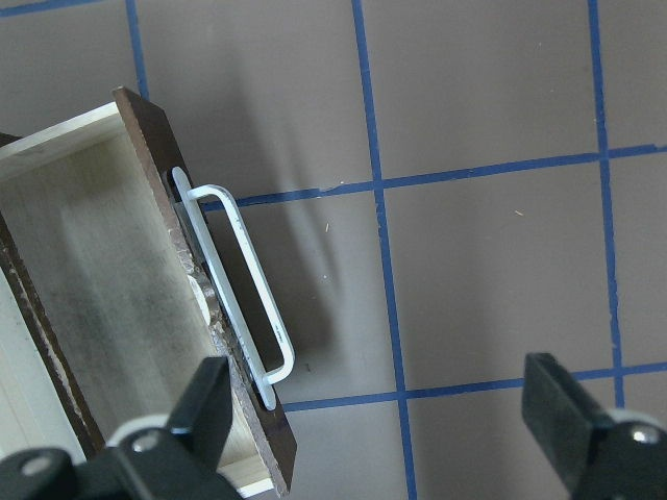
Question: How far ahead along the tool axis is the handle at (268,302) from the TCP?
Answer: 21.4 cm

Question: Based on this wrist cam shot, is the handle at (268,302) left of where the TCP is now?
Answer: Yes

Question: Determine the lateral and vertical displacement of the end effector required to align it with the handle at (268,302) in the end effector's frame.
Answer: Left 7.4 cm / down 4.9 cm

